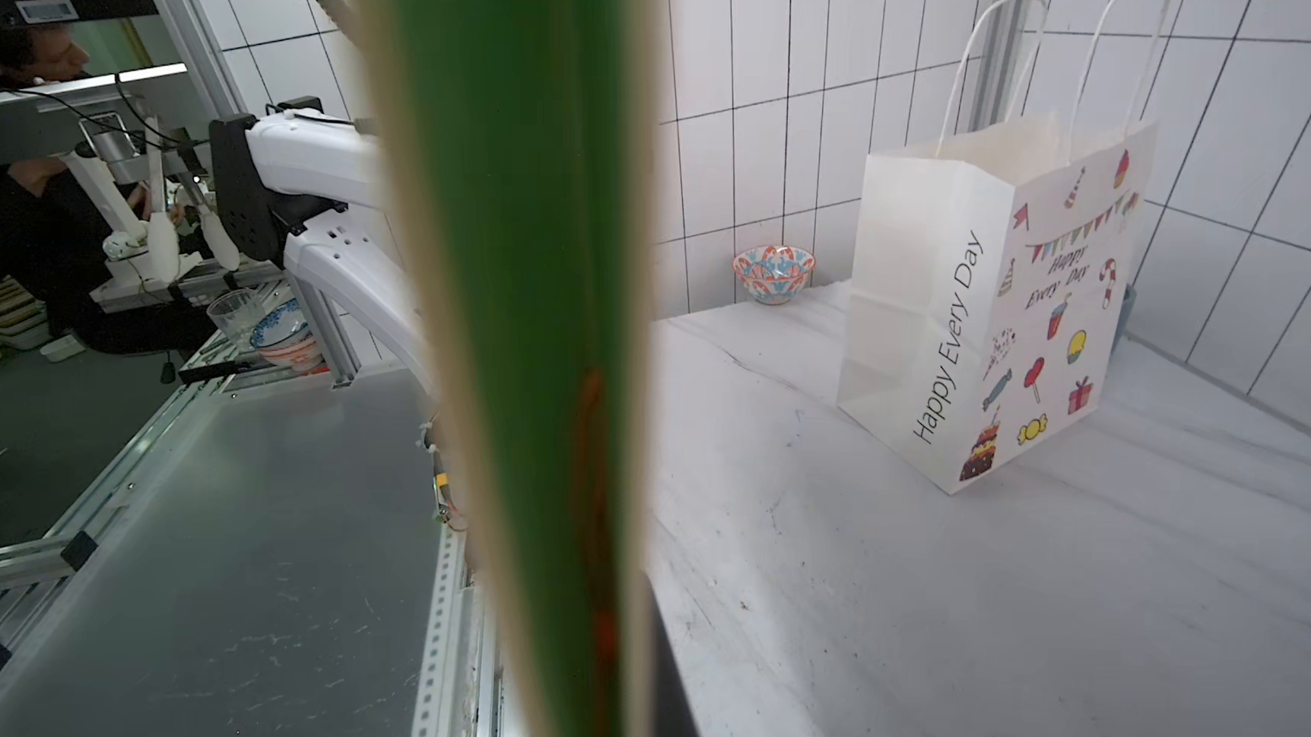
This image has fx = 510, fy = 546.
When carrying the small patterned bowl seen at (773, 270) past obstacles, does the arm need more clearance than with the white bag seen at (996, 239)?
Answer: no
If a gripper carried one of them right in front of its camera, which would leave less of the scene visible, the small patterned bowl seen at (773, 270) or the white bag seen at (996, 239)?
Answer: the white bag
